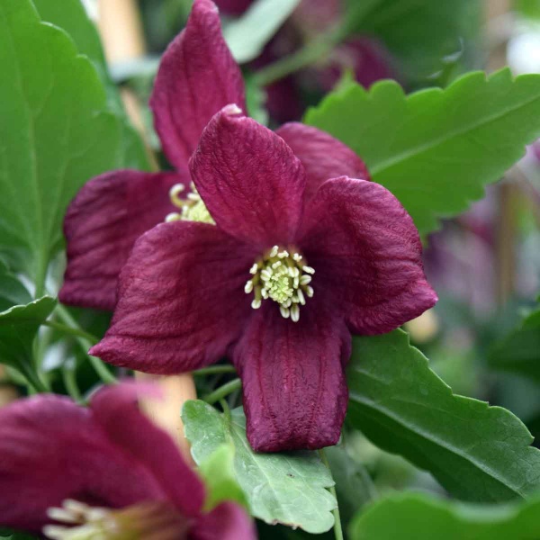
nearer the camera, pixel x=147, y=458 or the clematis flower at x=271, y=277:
pixel x=147, y=458
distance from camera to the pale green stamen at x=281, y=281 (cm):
17.3
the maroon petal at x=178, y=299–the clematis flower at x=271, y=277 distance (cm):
1.6
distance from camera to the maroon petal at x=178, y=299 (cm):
16.7
